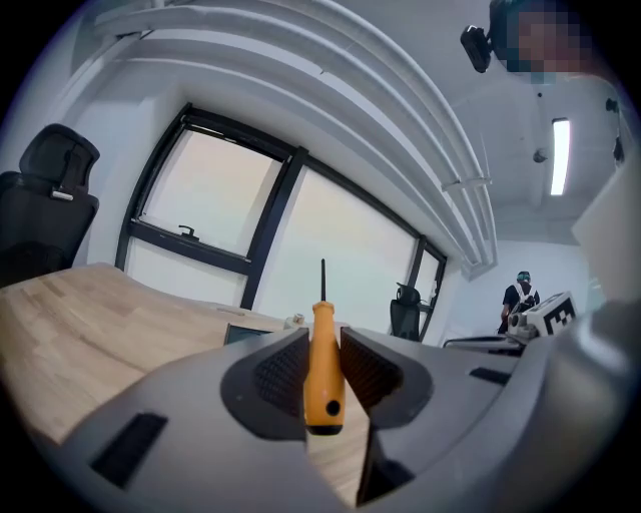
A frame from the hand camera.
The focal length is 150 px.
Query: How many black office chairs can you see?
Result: Two black chairs.
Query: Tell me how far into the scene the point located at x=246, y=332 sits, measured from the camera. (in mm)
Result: About 358mm
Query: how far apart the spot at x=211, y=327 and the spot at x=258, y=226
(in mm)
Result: About 618mm
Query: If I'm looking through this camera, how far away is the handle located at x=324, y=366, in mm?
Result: About 91mm
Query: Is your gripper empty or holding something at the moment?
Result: My gripper is closed around an object, so it isn't empty.
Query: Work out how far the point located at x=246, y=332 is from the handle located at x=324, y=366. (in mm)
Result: About 358mm
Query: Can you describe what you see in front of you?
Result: I see an orange-handled screwdriver held between my gripper's dark fingers, with a wooden table, black office chairs, dark-framed windows and white pipes in a bright room, and people off to the right.
